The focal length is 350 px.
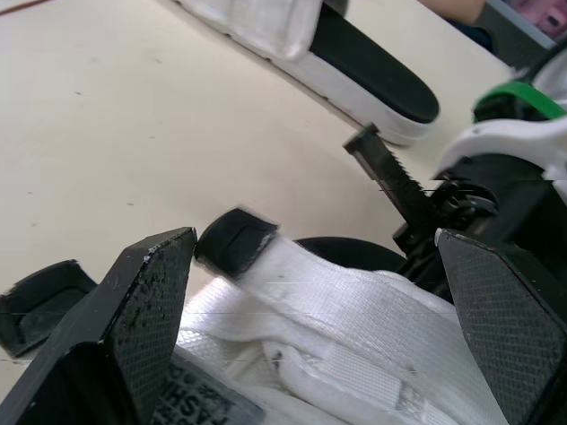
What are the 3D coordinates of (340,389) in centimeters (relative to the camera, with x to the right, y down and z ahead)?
(1.5, 4.7, 9.3)

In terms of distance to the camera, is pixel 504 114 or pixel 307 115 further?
pixel 307 115

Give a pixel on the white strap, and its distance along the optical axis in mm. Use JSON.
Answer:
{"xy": [356, 307], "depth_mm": 102}

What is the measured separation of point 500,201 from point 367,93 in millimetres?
152

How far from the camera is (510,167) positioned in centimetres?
12.8

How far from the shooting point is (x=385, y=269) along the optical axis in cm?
15.6

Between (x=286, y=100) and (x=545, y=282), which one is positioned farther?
(x=286, y=100)

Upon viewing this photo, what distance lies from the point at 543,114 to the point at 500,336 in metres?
0.10

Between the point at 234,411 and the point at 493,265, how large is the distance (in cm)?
7.1

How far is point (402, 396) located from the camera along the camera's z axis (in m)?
0.09

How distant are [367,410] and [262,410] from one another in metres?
0.03

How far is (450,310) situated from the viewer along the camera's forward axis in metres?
0.10

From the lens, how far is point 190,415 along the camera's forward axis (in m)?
0.08

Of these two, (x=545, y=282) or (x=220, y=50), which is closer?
(x=545, y=282)

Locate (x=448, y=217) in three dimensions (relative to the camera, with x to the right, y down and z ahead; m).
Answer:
(0.065, 0.002, 0.139)

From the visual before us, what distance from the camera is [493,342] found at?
0.07 m

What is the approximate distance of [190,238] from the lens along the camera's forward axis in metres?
0.10

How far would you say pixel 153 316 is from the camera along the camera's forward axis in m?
0.07
